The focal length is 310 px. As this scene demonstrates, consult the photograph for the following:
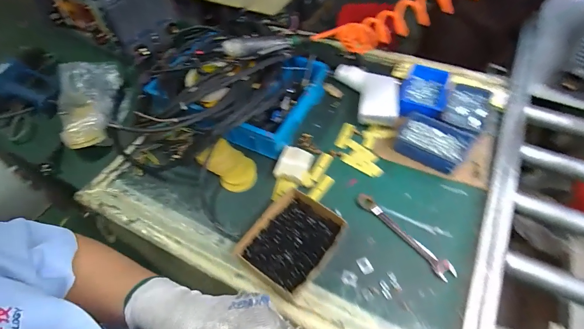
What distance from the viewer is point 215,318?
0.829ft

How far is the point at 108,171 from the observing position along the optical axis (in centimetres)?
73.9

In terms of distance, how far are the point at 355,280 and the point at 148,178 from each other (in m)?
0.49

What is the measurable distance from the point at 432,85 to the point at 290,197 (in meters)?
0.48

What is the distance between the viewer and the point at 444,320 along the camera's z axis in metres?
0.51

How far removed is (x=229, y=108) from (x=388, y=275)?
0.46 meters

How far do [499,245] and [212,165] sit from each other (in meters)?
0.61

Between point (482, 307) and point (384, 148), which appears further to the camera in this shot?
point (384, 148)

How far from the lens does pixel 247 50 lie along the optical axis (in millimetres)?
718

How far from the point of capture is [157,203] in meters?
0.67

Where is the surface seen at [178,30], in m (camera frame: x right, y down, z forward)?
(-0.343, -0.404, 0.948)

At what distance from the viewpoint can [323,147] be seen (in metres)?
0.75

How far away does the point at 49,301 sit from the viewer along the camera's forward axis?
0.730 feet

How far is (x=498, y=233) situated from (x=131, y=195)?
0.77 meters

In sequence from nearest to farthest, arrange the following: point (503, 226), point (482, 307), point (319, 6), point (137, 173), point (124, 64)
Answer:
point (482, 307)
point (503, 226)
point (137, 173)
point (124, 64)
point (319, 6)

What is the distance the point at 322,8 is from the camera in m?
2.26

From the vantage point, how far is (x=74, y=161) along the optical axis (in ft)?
2.49

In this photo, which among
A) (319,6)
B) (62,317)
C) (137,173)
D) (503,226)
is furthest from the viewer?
(319,6)

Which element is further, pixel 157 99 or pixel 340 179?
pixel 157 99

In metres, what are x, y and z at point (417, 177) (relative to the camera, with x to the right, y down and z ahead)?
(0.269, 0.029, 0.673)

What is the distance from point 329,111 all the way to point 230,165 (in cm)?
29.2

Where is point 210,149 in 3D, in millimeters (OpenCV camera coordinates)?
(-177, -32, 684)

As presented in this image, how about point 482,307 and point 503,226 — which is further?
point 503,226
